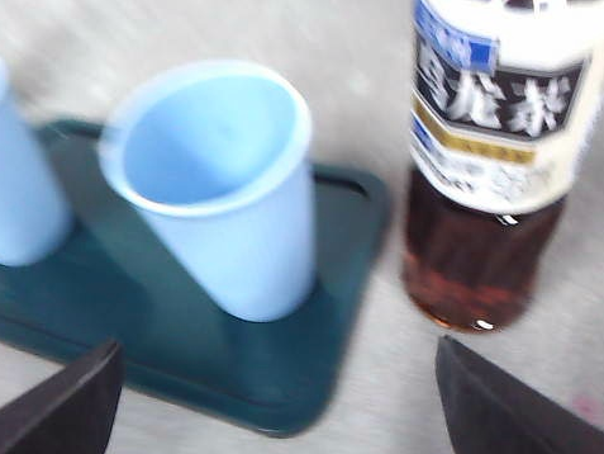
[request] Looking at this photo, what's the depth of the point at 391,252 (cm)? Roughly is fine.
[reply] 32 centimeters
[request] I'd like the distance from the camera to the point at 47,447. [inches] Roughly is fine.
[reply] 3 inches
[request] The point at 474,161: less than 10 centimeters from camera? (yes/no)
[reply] No
